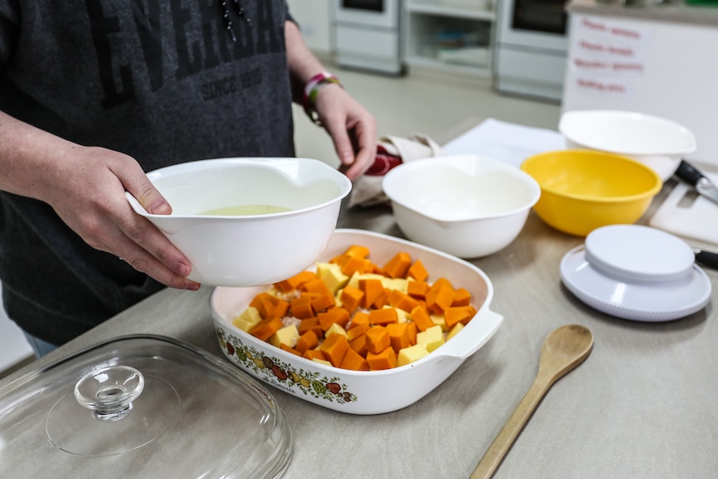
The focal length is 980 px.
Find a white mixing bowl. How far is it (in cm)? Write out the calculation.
Position in the image: (249, 233)
Edges: (137, 213), (337, 212)
Size in the image = sqrt((337 - 137)^2 + (213 - 212)^2) = 200 px
Real size ≈ 18.7 cm
Distance from the camera = focal length * real size / size in the image = 980 * 18.7 / 200 = 91.6 cm
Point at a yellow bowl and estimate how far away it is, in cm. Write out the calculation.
Position in the image: (590, 188)
Edges: (521, 168), (660, 190)
Size in the image = sqrt((660 - 521)^2 + (190 - 168)^2) = 141 px
Real size ≈ 18.6 cm
Distance from the camera = focal length * real size / size in the image = 980 * 18.6 / 141 = 129.3 cm
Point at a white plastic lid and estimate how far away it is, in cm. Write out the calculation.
Position in the image: (635, 275)
Edges: (562, 260), (710, 288)
Size in the image = sqrt((710 - 562)^2 + (288 - 260)^2) = 151 px
Real size ≈ 16.9 cm
Distance from the camera = focal length * real size / size in the image = 980 * 16.9 / 151 = 109.7 cm
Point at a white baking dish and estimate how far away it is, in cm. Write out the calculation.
Position in the image: (360, 381)
Edges: (230, 359), (500, 316)
Size in the image = sqrt((500 - 230)^2 + (359 - 316)^2) = 273 px
Real size ≈ 26.5 cm
Distance from the camera = focal length * real size / size in the image = 980 * 26.5 / 273 = 95.1 cm
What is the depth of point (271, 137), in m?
1.33
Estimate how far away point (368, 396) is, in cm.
93.0
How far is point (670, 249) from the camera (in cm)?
112.2
